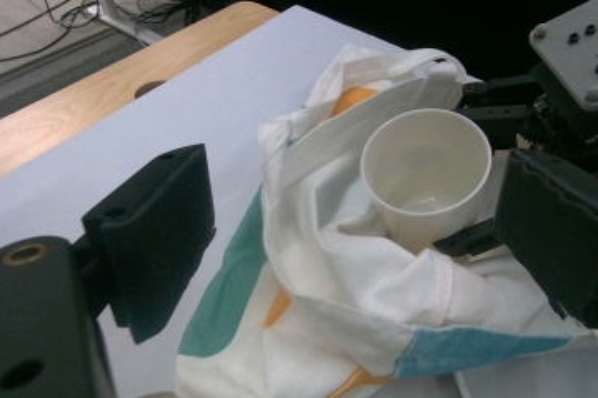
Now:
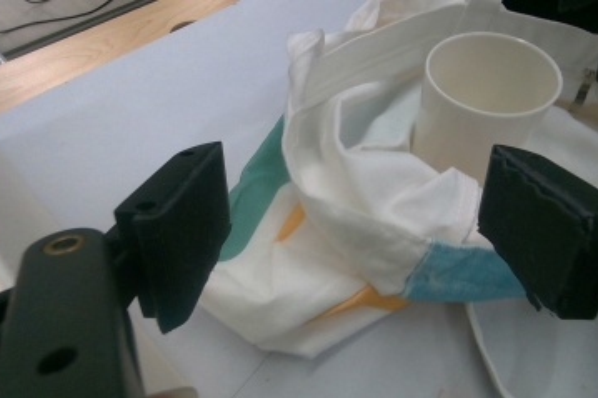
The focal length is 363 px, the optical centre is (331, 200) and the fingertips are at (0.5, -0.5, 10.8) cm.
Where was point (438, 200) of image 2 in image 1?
[417, 284]
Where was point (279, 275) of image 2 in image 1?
[272, 367]
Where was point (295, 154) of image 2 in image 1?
[276, 241]
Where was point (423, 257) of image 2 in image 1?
[410, 343]
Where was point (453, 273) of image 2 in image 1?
[438, 353]
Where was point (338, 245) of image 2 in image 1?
[327, 331]
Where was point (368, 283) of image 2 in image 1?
[360, 366]
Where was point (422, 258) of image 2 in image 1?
[408, 345]
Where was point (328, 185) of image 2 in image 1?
[312, 277]
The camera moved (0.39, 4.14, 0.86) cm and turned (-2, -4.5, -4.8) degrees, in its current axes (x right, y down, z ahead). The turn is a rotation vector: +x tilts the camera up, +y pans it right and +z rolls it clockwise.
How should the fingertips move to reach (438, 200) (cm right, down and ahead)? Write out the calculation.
Match in image 1: (417, 284)
Lens distortion: small
Without the rotation = (417, 284) rotated by (2, 4.5, 4.8) degrees = (440, 281)
Disparity in y = 281 - 200 = 81 px
Pixels from centre = 281 - 200 = 81 px
Depth = (focal length × move down - pixels from centre × move ahead) / disparity = (363 × 4.14 - 81 × 0.86) / 81 = (1502.82 - 69.66) / 81 = 1433.16 / 81 = 17.7 cm
Right of the camera = (x - centre x) × depth / focal length = (438 - 331) × 17.7 / 363 = 5.2 cm
Down from the camera = (y - centre y) × depth / focal length = (200 - 200) × 17.7 / 363 = 0.0 cm
From the fingertips = (right, down, depth) - fingertips = (5.2, 0.0, 17.7) - (0.5, -0.5, 10.8) = (4.7, 0.5, 6.9) cm
Between the fingers? no
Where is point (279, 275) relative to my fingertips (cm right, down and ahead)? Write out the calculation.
Match in image 1: (272, 367)
Lens distortion: small
Without the rotation = (272, 367) rotated by (2, 4.5, 4.8) degrees = (289, 346)
Disparity in y = 346 - 275 = 71 px
Pixels from centre = 346 - 200 = 146 px
Depth = (focal length × move down - pixels from centre × move ahead) / disparity = (363 × 4.14 - 146 × 0.86) / 71 = (1502.82 - 125.56) / 71 = 1377.26 / 71 = 19.4 cm
Right of the camera = (x - centre x) × depth / focal length = (279 - 331) × 19.4 / 363 = -2.8 cm
Down from the camera = (y - centre y) × depth / focal length = (275 - 200) × 19.4 / 363 = 4.0 cm
From the fingertips = (right, down, depth) - fingertips = (-2.8, 4.0, 19.4) - (0.5, -0.5, 10.8) = (-3.3, 4.5, 8.6) cm
Between the fingers? no
